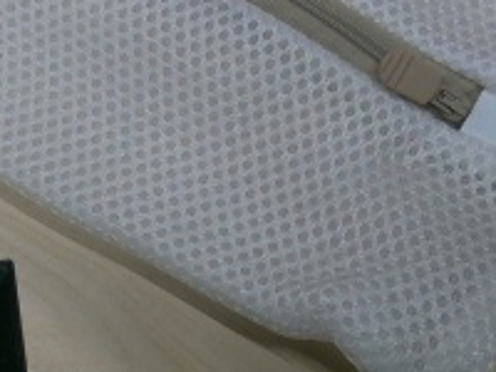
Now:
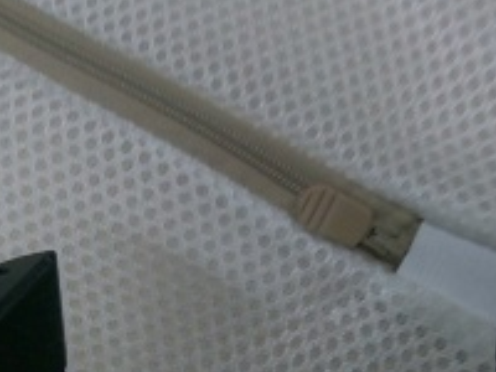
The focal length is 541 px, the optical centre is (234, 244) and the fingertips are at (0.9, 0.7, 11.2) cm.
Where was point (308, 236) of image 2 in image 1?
[386, 95]
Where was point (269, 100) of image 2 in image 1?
out of view
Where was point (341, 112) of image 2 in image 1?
out of view
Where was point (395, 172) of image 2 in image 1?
[461, 47]
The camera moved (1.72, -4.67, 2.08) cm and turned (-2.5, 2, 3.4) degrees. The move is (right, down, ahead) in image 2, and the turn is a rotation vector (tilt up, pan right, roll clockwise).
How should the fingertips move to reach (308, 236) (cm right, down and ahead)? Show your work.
Match in image 1: (386, 95)
Lens distortion: small
With the camera's turn undone = (386, 95) rotated by (2.5, -2, -3.4) degrees = (358, 62)
Parallax in y = 62 − 236 = -174 px
Pixels from centre = 62 − 244 = -182 px
Depth = (focal length × move down − pixels from centre × move ahead) / parallax = (541 × (-4.67) − (-182) × 2.08) / (-174) = (-2526.47 − (-378.56)) / (-174) = -2147.91 / (-174) = 12.3 cm
Right of the camera = (x − centre x) × depth / focal length = (308 − 234) × 12.3 / 541 = 1.7 cm
Down from the camera = (y − centre y) × depth / focal length = (236 − 244) × 12.3 / 541 = -0.2 cm
From the fingertips = (right, down, depth) − fingertips = (1.7, -0.2, 12.3) − (0.9, 0.7, 11.2) = (0.8, -0.9, 1.1) cm
Between the fingers? maybe
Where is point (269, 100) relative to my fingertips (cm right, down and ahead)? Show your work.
Match in image 1: out of view, so can't triangulate
Estimated depth ≈ 14.0 cm
Right of the camera = (x − centre x) × depth / focal length = (269 − 234) × 14.0 / 541 = 0.9 cm
Down from the camera = (y − centre y) × depth / focal length = (100 − 244) × 14.0 / 541 = -3.7 cm
From the fingertips = (right, down, depth) − fingertips = (0.9, -3.7, 14.0) − (0.9, 0.7, 11.2) = (0.0, -4.4, 2.8) cm
Between the fingers? no
